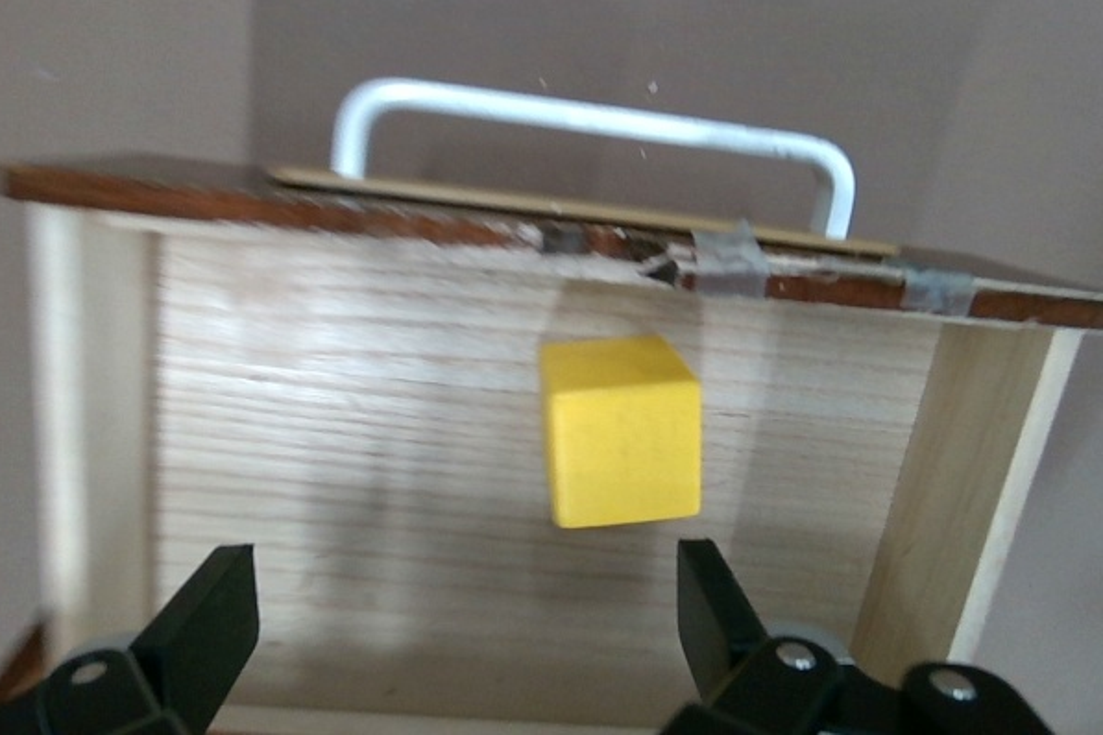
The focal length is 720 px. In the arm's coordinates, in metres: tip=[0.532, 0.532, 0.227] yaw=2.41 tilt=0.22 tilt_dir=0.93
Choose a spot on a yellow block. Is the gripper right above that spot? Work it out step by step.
Yellow block: at (619, 394)
Spot straight below the gripper: (477, 368)
Offset right in the picture: about 0.044 m
Offset up in the picture: about 0.011 m, after correcting for the viewing angle (in raw pixels, the point is below the landing spot)
Picture right, in the arm's axes = (cos(yaw), sin(yaw)) = (cos(2.41), sin(2.41)) = (-0.744, 0.668)
Picture up, in the arm's axes = (-sin(yaw), cos(yaw)) = (-0.668, -0.744)
Move = offset right * picture right + offset up * picture up = 0.044 * (-0.744, 0.668) + 0.011 * (-0.668, -0.744) = (-0.040, 0.021) m
New position = tip + move = (0.532, 0.532) + (-0.040, 0.021) = (0.492, 0.553) m
Length of the move = sqrt((-0.040)^2 + 0.021^2) = 0.045 m
Lined up (within 0.02 m)? 0.045 >= 0.02, so no
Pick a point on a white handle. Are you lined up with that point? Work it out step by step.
White handle: at (374, 98)
Spot straight below the gripper: (477, 368)
Offset right in the picture: about -0.027 m
Offset up in the picture: about 0.096 m
Picture right, in the arm's axes = (cos(yaw), sin(yaw)) = (cos(2.41), sin(2.41)) = (-0.744, 0.668)
Picture up, in the arm's axes = (-sin(yaw), cos(yaw)) = (-0.668, -0.744)
Move = offset right * picture right + offset up * picture up = -0.027 * (-0.744, 0.668) + 0.096 * (-0.668, -0.744) = (-0.044, -0.089) m
New position = tip + move = (0.532, 0.532) + (-0.044, -0.089) = (0.488, 0.443) m
Length of the move = sqrt((-0.044)^2 + (-0.089)^2) = 0.099 m
Lined up (within 0.02 m)? 0.099 >= 0.02, so no
